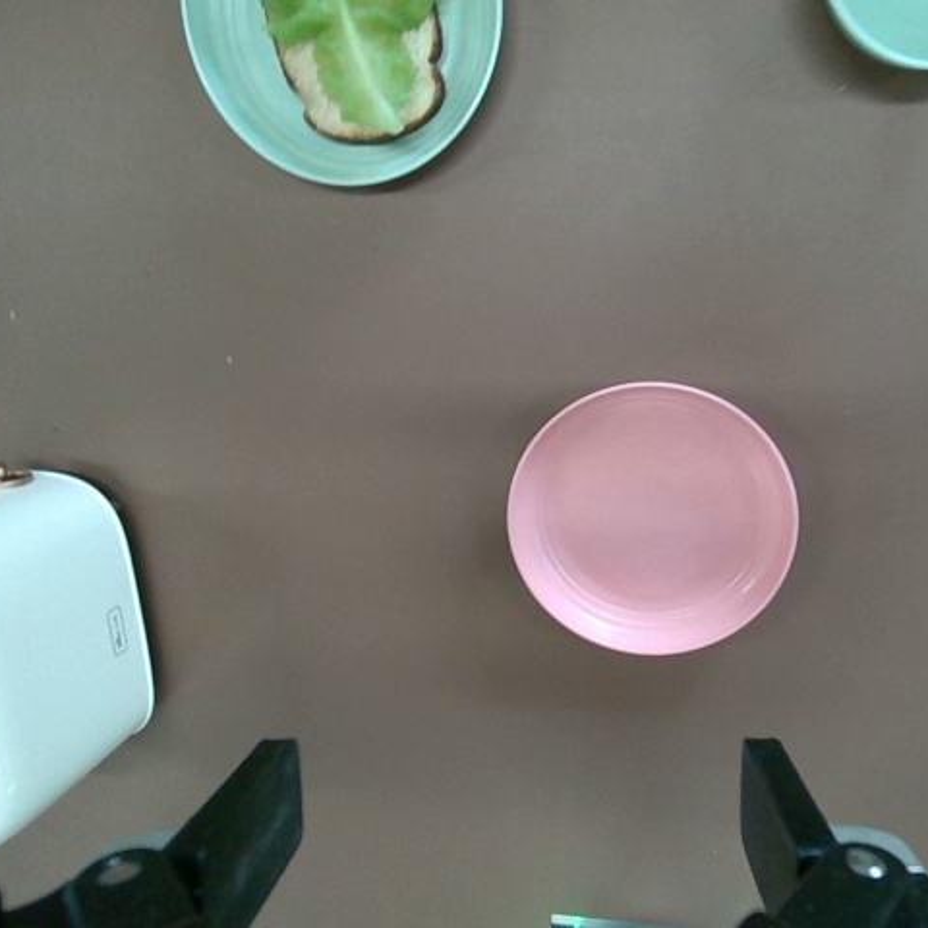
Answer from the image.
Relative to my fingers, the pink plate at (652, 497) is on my right.
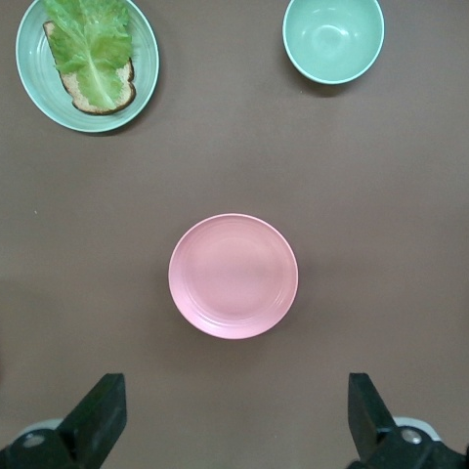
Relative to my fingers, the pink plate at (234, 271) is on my left.
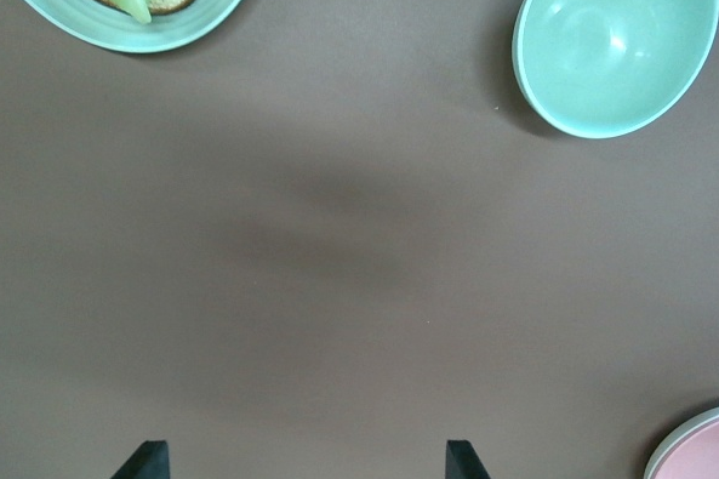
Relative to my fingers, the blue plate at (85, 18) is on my left.
